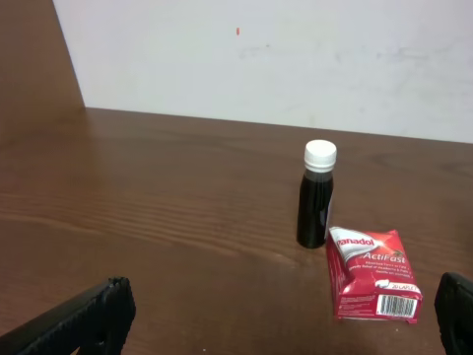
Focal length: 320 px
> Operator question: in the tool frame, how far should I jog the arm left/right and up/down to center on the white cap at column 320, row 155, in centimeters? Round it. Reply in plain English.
You'd move 4 cm right and 4 cm down.
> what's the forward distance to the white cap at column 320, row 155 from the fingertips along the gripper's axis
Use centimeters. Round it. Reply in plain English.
21 cm forward.
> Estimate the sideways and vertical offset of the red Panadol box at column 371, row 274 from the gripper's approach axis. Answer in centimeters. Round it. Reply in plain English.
Go 8 cm right and 12 cm down.
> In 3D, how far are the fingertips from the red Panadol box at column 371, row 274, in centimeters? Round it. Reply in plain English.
About 19 cm.
